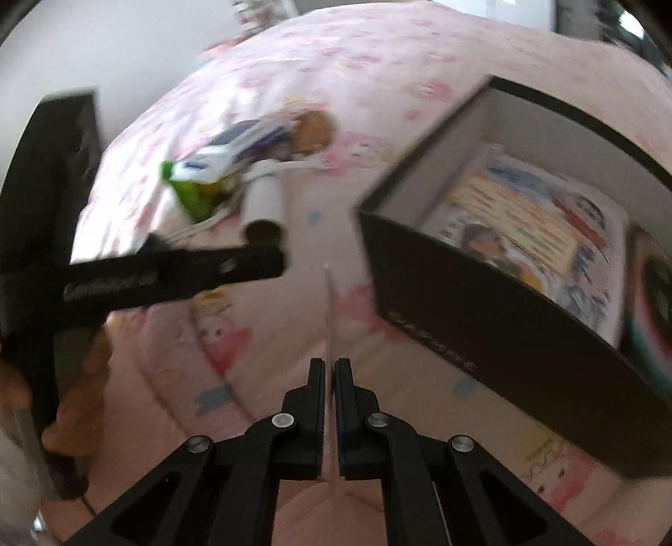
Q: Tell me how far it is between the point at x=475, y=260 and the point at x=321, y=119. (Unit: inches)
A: I get 13 inches.
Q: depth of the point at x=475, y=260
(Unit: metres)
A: It's 0.09 metres away.
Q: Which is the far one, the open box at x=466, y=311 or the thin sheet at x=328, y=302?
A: The thin sheet.
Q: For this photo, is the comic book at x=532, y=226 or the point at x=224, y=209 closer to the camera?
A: That would be the comic book at x=532, y=226.
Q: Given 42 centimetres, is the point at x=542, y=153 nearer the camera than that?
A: yes
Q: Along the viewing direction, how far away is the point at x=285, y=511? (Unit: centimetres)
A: I'd say 13 centimetres.
